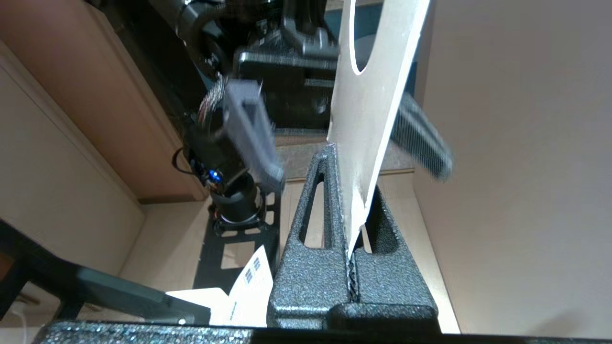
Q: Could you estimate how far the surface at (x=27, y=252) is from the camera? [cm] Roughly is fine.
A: roughly 21 cm
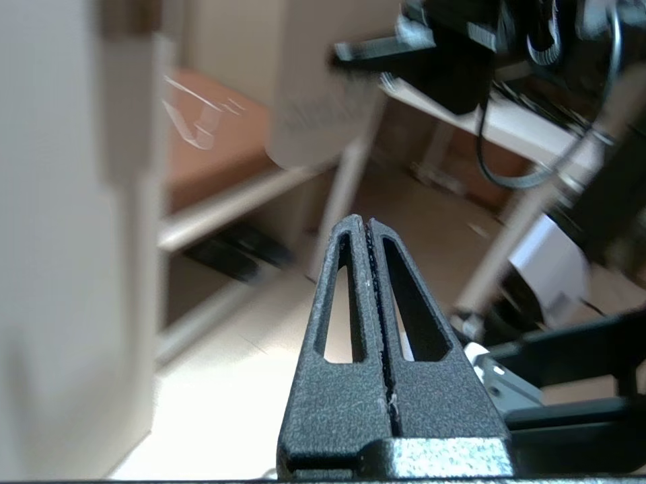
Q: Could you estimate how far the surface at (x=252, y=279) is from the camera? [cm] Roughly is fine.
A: roughly 131 cm
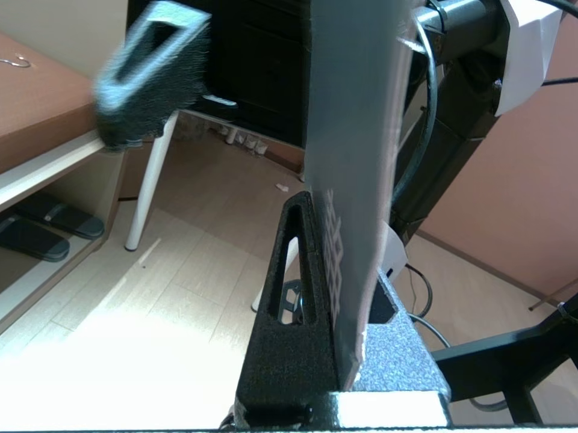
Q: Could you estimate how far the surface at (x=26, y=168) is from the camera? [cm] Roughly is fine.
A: roughly 76 cm
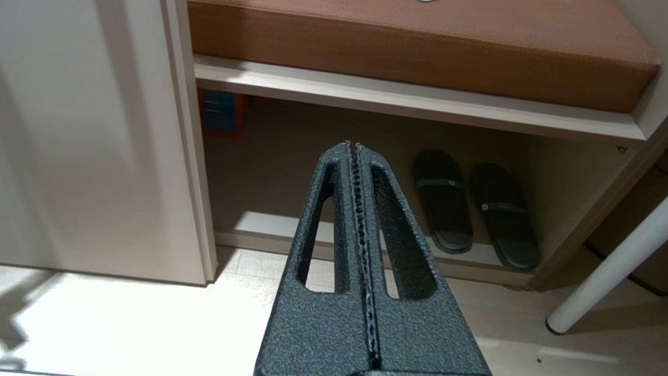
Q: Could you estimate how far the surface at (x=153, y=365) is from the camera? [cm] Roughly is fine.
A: roughly 75 cm
